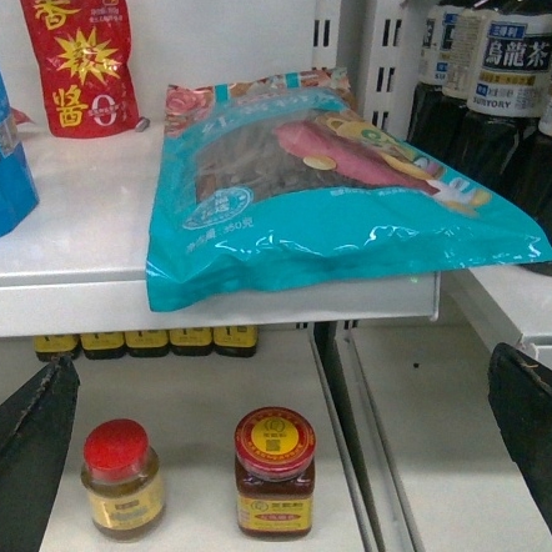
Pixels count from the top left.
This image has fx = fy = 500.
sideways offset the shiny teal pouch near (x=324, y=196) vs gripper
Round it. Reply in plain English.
About 0.04 metres to the right, I think.

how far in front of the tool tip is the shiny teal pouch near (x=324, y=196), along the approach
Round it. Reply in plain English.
About 0.18 metres.

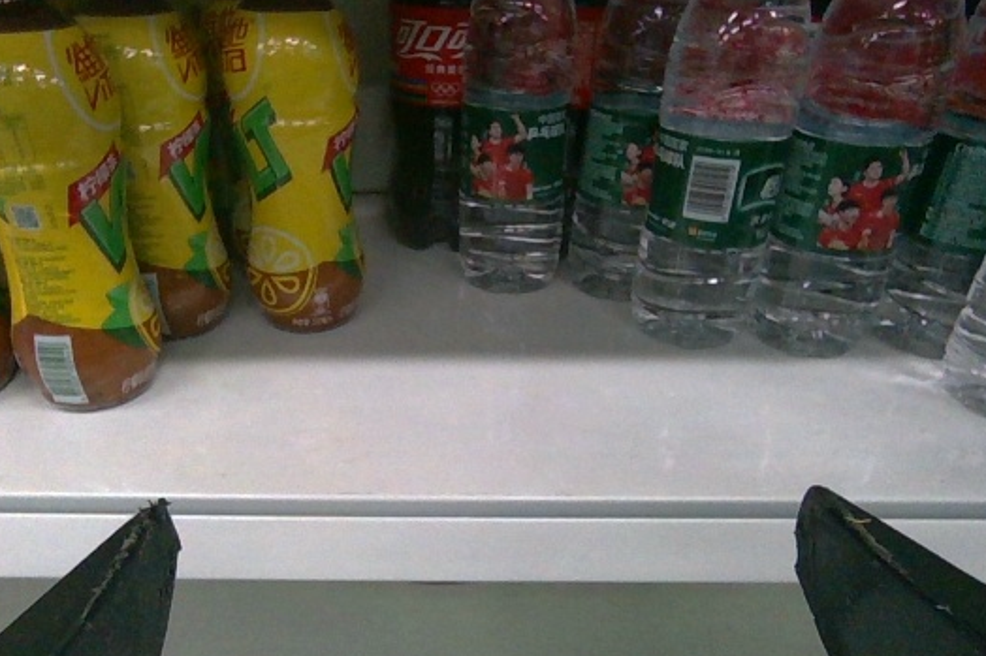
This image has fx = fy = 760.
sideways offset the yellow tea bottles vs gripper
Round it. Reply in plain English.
About 0.15 metres to the left, I think.

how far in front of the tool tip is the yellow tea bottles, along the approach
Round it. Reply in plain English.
About 0.23 metres.

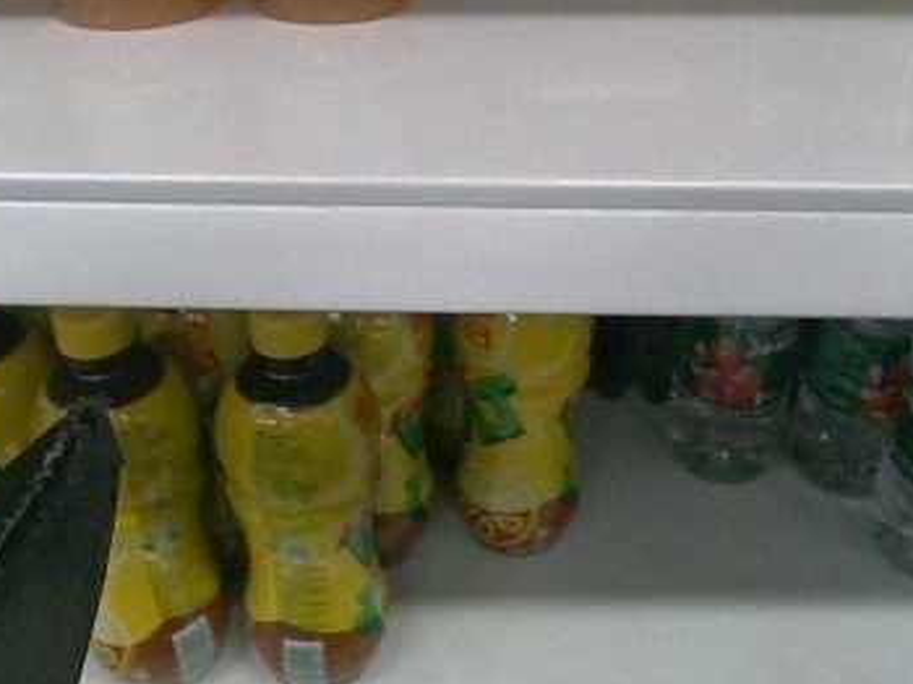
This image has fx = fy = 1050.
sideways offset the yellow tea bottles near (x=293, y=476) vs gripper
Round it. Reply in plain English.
About 0.06 metres to the left, I think.

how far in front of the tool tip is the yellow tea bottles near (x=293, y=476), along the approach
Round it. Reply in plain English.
About 0.22 metres.

